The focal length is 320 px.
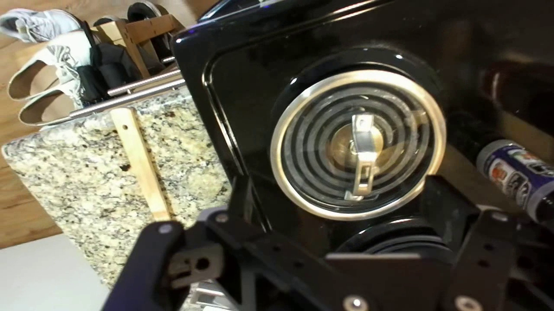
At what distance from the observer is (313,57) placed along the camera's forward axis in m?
0.295

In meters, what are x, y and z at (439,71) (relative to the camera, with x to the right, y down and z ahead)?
(0.155, -0.082, 0.308)

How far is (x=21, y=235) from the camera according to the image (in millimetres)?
1541

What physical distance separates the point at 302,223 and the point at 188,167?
16.2 centimetres

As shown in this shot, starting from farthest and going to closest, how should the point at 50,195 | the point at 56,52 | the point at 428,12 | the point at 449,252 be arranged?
the point at 56,52
the point at 50,195
the point at 449,252
the point at 428,12

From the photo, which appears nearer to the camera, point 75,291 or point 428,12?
point 428,12

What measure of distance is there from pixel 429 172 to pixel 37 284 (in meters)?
1.588

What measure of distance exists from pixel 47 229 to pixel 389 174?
5.685 ft

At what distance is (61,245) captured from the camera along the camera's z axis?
1.466 m

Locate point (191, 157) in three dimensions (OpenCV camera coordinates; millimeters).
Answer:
(-111, 1, 403)

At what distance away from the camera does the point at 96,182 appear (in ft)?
1.376

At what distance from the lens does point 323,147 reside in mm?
328

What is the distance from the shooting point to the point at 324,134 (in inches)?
12.63

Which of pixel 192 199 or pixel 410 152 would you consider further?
pixel 192 199

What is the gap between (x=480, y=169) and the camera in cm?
34.6

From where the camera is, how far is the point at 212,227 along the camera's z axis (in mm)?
110

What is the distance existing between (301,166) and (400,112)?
11.2 centimetres

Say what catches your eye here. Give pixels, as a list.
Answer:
- glass lid [359, 147]
